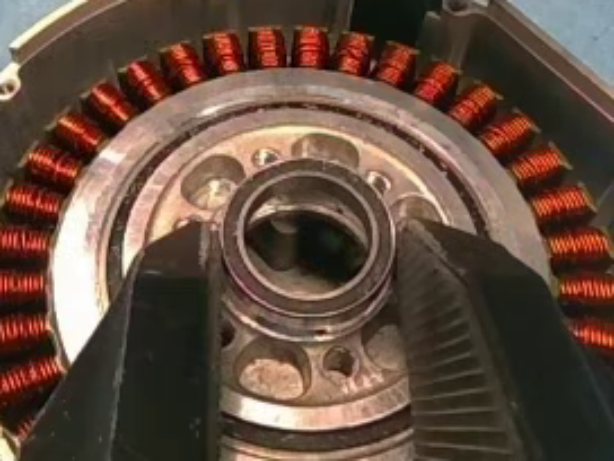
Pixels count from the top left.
Find the distance between the point at (457, 7) and the point at (93, 265). [cm] -> 6.3 centimeters.
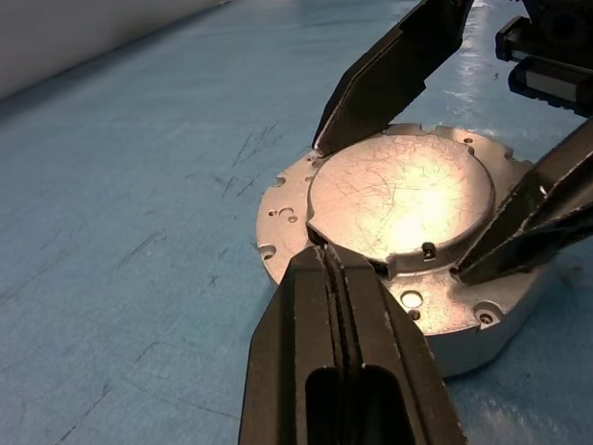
Find the distance between the point at (328, 434) and the point at (321, 314). [cm] -> 2.1 centimeters.
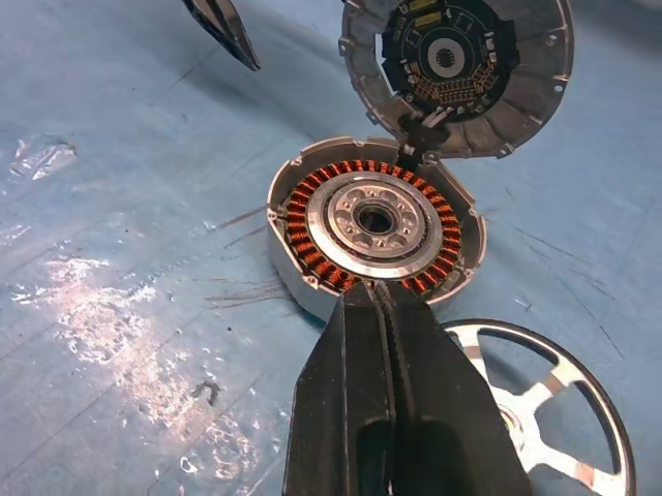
Find the distance between the point at (133, 140) and the point at (615, 348). [cm] -> 27.9 centimeters.
